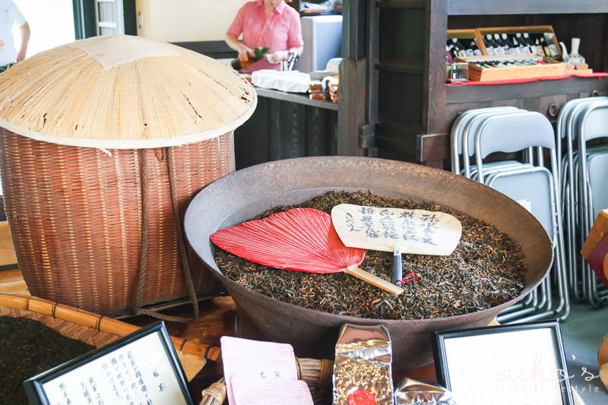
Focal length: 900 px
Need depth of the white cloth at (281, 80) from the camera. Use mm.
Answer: 4633 millimeters
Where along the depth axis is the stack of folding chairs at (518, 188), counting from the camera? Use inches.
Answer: 142.8 inches
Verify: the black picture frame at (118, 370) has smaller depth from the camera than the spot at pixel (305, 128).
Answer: Yes
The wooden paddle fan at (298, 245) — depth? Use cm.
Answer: 191.0 centimeters
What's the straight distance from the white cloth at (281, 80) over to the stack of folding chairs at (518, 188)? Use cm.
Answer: 151.3 centimeters
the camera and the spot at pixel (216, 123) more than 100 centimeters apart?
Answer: Yes
